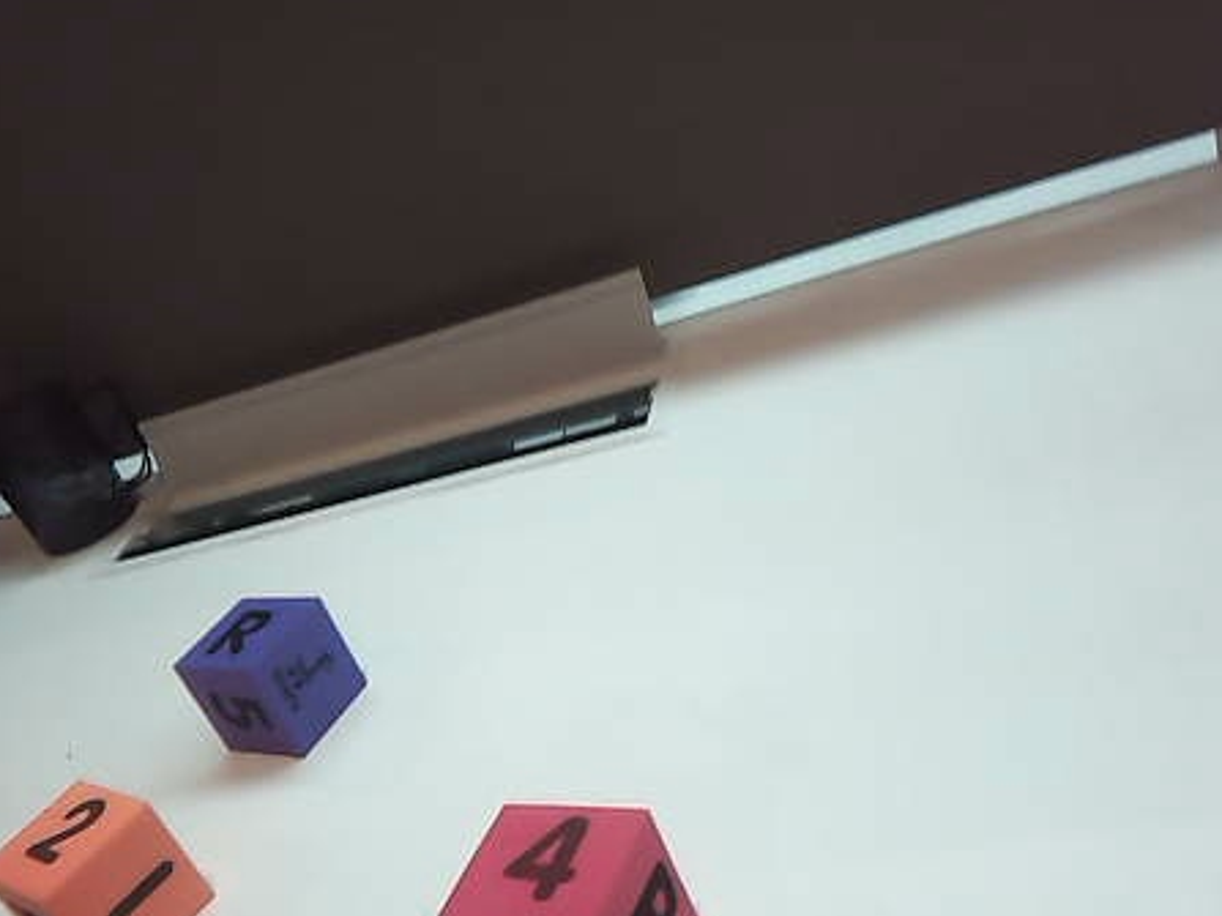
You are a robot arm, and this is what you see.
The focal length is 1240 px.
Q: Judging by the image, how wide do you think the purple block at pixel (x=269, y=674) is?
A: 0.069 meters
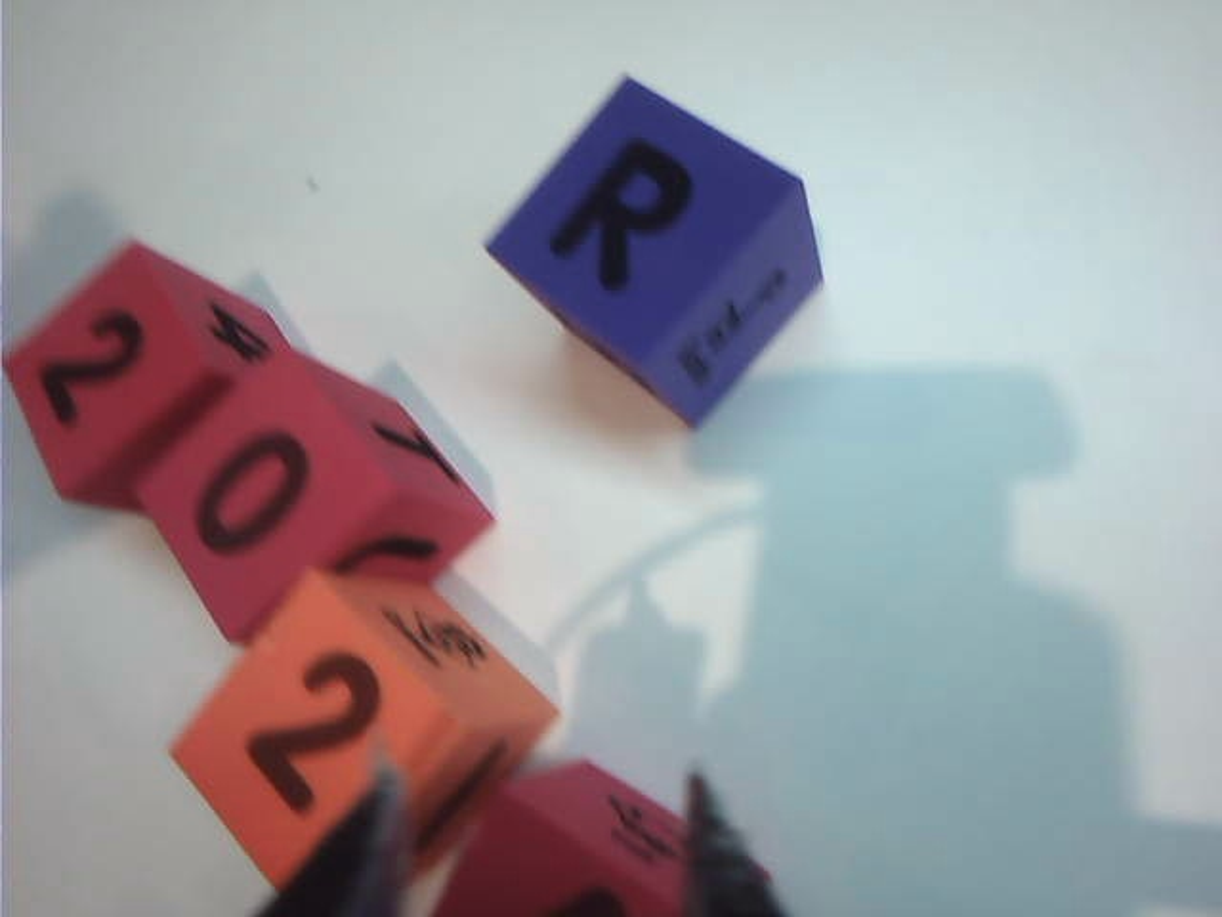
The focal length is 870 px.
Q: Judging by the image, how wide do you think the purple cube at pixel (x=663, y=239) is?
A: 0.065 meters
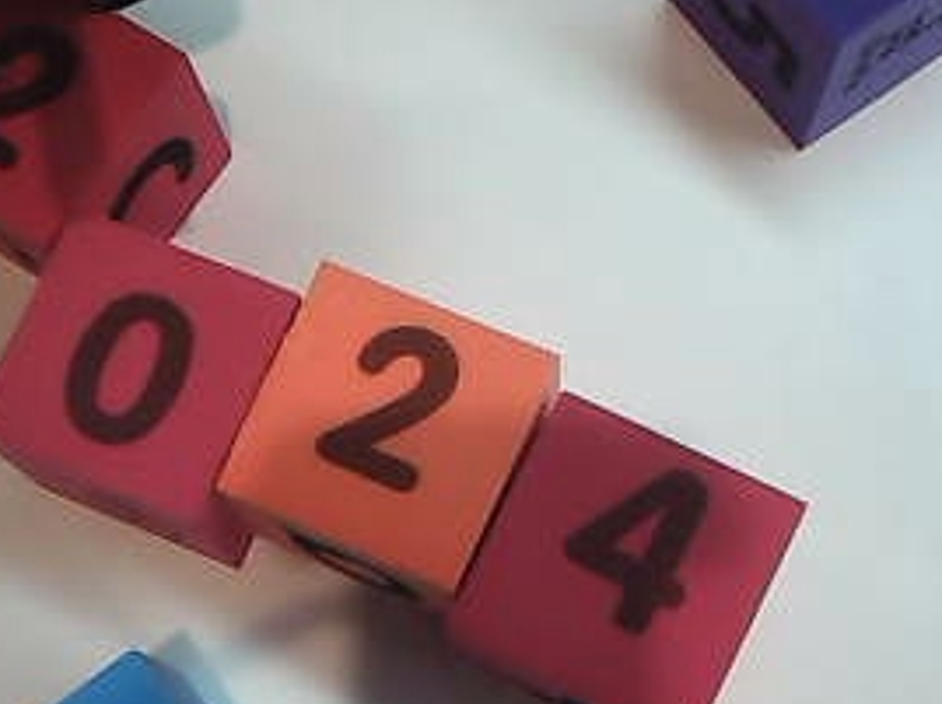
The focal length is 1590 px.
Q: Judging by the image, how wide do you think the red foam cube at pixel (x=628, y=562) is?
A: 0.048 meters
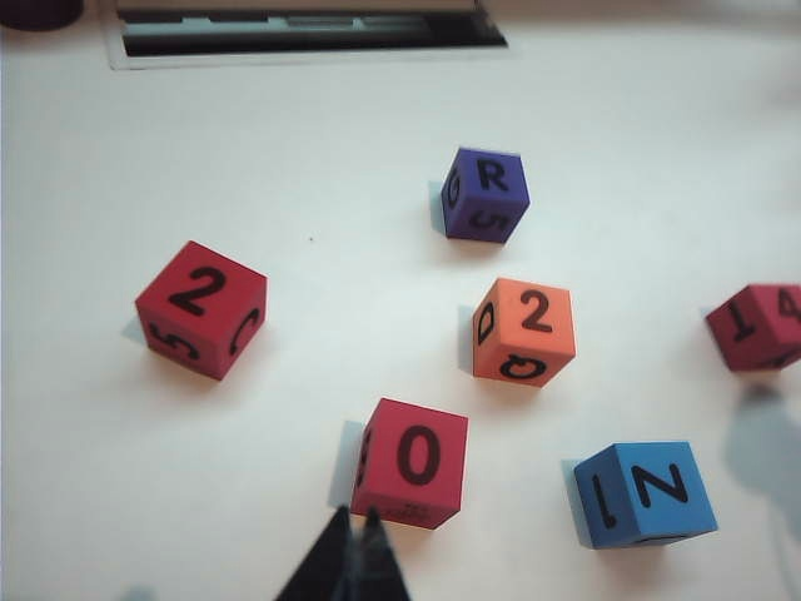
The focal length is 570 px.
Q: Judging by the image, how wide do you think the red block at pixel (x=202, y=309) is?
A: 0.066 meters
